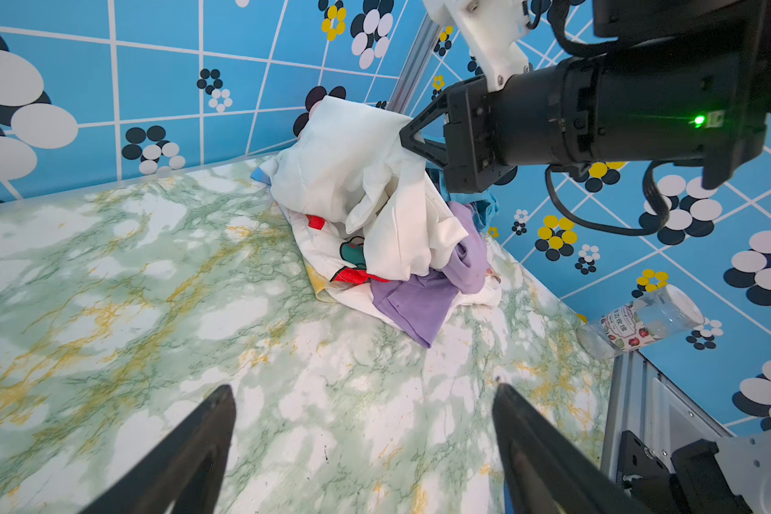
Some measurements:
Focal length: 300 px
How far across, left or right, is the cloth at (348, 177) from the jaws?

13 mm left.

how much further forward from the jaw tips to the cloth at (348, 177)

Approx. 315 mm.

